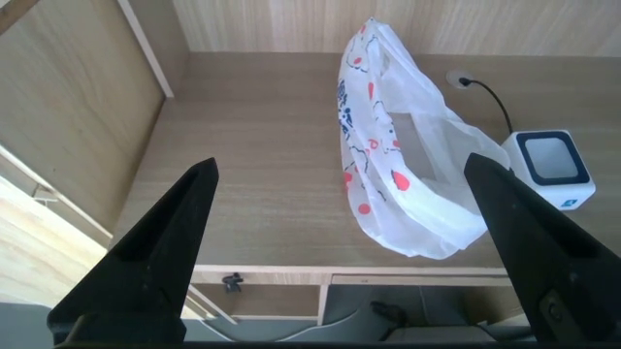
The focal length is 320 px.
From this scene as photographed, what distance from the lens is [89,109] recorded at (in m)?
0.396

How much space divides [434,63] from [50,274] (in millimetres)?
815

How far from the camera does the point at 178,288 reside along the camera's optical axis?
9.4cm

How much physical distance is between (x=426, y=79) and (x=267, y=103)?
0.255 metres

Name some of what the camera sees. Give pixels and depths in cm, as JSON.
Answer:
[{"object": "bag", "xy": [408, 184], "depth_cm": 35.0}, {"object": "scanner", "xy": [553, 165], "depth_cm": 41.5}]

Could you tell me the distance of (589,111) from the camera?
54.2cm

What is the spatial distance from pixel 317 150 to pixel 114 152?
11.21 inches

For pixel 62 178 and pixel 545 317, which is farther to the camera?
pixel 62 178

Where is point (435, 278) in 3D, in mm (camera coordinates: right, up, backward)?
(181, -136, -457)

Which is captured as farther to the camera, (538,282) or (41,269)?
(41,269)

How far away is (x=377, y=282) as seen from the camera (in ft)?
1.651

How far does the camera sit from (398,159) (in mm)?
348

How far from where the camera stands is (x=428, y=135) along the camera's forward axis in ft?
1.631

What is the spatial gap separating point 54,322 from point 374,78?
383 mm

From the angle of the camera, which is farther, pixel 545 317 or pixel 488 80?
pixel 488 80

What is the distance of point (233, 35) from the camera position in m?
0.595

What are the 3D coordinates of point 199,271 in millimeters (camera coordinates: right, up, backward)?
(-147, -123, -446)

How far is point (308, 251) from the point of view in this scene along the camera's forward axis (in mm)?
403
